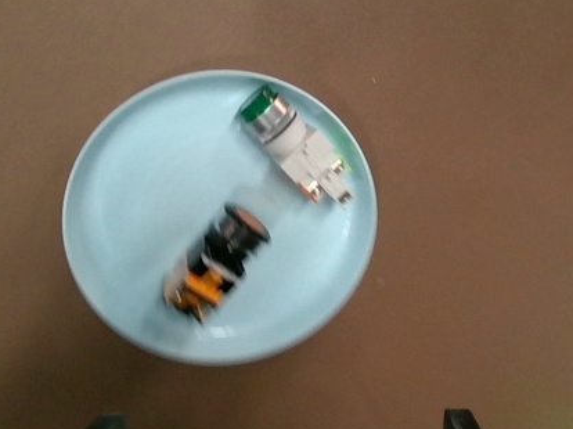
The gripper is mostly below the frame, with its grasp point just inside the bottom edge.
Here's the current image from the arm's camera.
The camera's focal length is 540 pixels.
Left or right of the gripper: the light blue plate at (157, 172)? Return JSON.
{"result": "left"}

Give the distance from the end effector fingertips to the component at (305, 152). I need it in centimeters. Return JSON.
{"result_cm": 17}

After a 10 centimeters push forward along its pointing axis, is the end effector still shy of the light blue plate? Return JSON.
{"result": true}

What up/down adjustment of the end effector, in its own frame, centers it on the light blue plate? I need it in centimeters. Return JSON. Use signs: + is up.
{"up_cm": 8}

